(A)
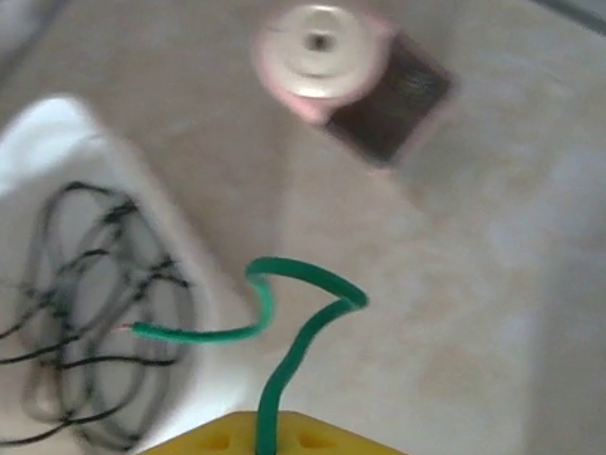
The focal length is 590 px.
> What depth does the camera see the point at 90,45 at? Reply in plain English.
About 18.6 in.
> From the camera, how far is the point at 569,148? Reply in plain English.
Depth: 11.0 in.
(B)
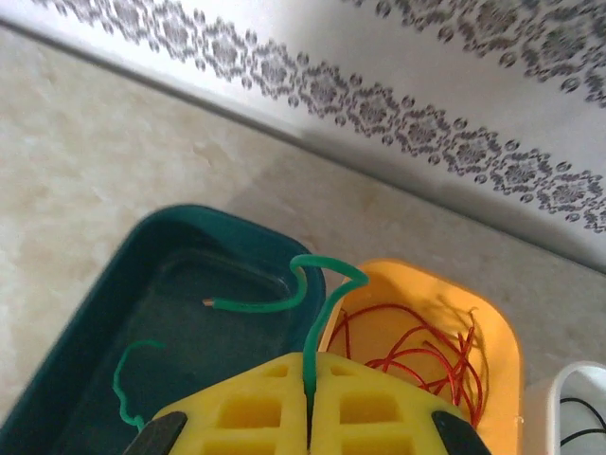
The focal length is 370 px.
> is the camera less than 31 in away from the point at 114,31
yes
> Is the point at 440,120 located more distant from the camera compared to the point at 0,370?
yes
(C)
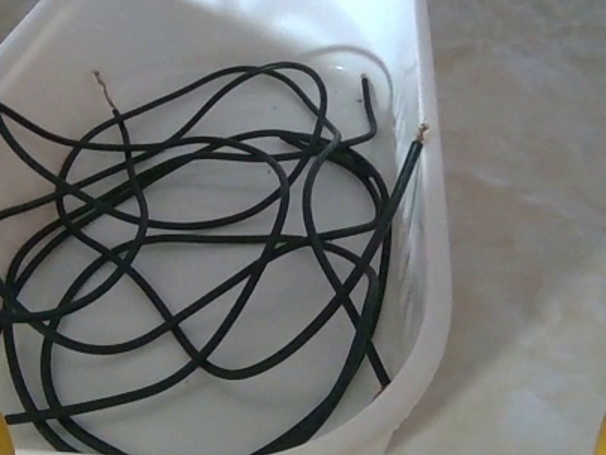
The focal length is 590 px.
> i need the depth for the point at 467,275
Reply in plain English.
8.6 in.
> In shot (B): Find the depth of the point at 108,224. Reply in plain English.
Maybe 14.2 in.
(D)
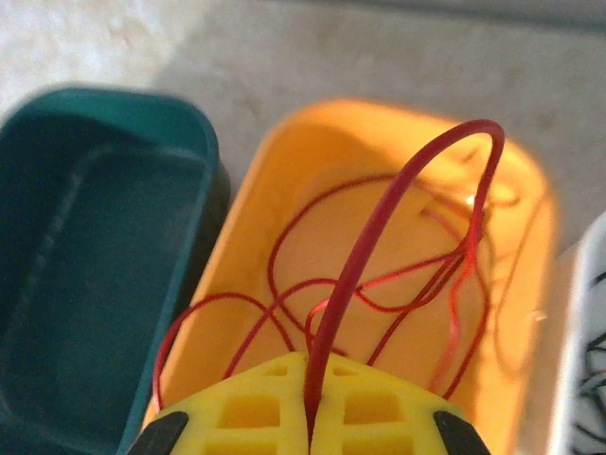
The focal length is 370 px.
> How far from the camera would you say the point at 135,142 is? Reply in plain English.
It's 11.5 in away.
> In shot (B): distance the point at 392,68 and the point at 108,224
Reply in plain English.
Estimated: 12.6 in.
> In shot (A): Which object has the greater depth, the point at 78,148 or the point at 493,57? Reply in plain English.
Farther: the point at 78,148
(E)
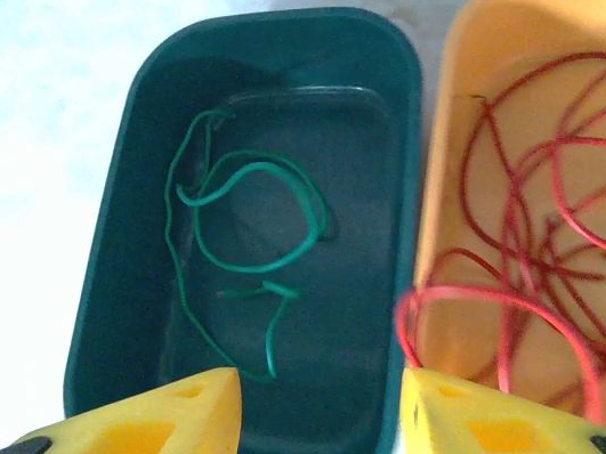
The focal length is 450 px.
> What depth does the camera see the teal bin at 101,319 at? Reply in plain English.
Estimated at 9.3 in.
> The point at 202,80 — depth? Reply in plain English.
Around 11.1 in.
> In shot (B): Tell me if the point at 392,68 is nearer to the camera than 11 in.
no
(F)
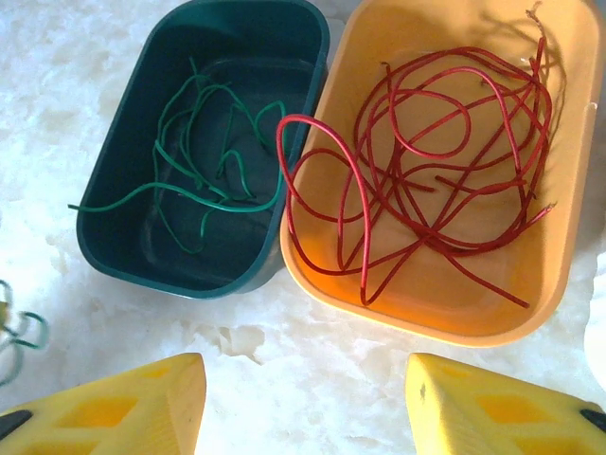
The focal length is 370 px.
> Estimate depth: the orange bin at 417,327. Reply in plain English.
The orange bin at 417,327 sits about 8.4 in away.
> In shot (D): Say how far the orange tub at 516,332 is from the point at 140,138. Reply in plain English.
They're about 10.9 in apart.
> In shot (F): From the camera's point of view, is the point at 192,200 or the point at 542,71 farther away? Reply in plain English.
That would be the point at 192,200.
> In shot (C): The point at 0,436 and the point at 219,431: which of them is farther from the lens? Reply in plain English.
Farther: the point at 219,431
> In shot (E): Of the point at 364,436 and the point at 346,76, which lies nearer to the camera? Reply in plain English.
The point at 364,436 is nearer the lens.
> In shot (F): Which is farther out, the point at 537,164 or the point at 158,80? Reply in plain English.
The point at 158,80 is farther.
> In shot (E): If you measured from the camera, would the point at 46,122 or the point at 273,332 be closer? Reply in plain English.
The point at 273,332, by the look of it.
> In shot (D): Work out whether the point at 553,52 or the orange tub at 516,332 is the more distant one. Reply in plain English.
Farther: the point at 553,52
